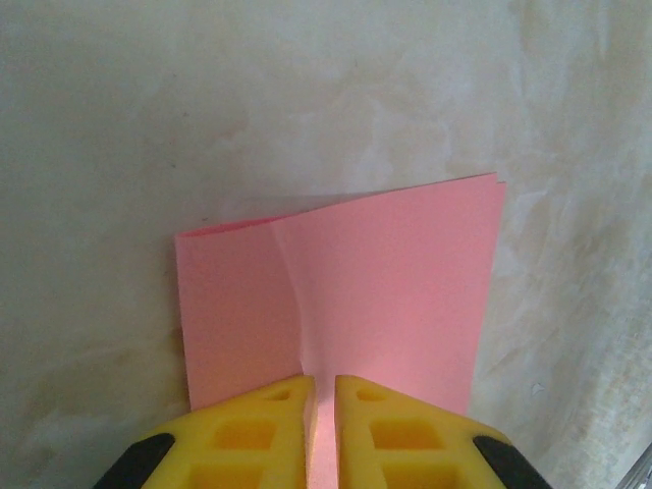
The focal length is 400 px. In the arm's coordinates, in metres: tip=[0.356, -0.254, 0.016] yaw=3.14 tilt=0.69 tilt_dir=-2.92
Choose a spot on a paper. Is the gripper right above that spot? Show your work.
Paper: at (377, 276)
Spot straight below the gripper: (304, 379)
Error right in the picture: about 0.024 m
Error up in the picture: about 0.022 m
Picture right, in the arm's axes = (cos(yaw), sin(yaw)) = (cos(3.14), sin(3.14)) = (-1.000, 0.002)
Picture up, in the arm's axes = (-sin(yaw), cos(yaw)) = (-0.002, -1.000)
Move = error right * picture right + error up * picture up = 0.024 * (-1.000, 0.002) + 0.022 * (-0.002, -1.000) = (-0.024, -0.022) m
Goal = tip + move = (0.356, -0.254) + (-0.024, -0.022) = (0.332, -0.276) m
Length of the move = sqrt((-0.024)^2 + (-0.022)^2) = 0.033 m
Lined up (within 0.02 m)? 0.033 >= 0.02, so no
